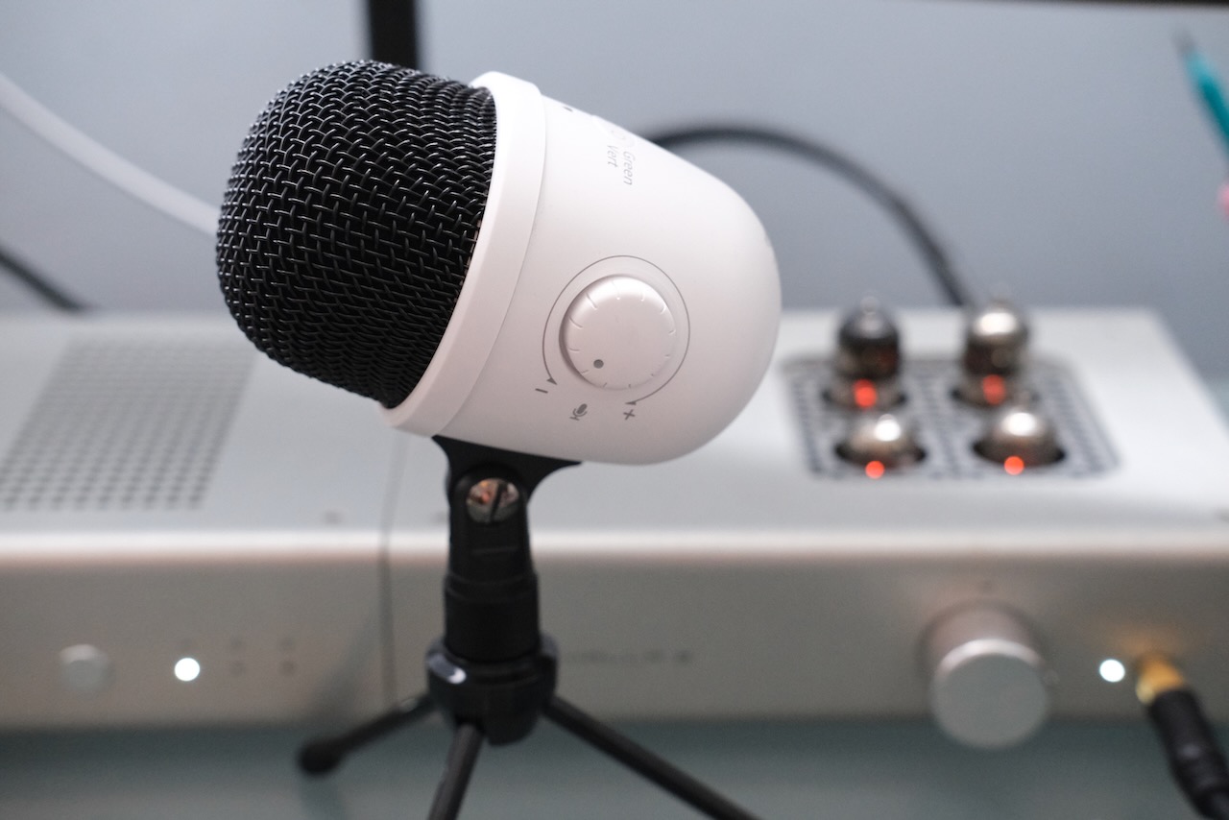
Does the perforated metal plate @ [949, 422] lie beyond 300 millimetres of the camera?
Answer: Yes
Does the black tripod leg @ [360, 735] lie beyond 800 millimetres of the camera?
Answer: No
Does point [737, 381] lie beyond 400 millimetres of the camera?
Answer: No
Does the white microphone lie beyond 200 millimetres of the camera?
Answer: Yes
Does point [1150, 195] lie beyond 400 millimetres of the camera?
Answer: Yes
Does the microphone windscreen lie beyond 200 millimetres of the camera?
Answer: Yes
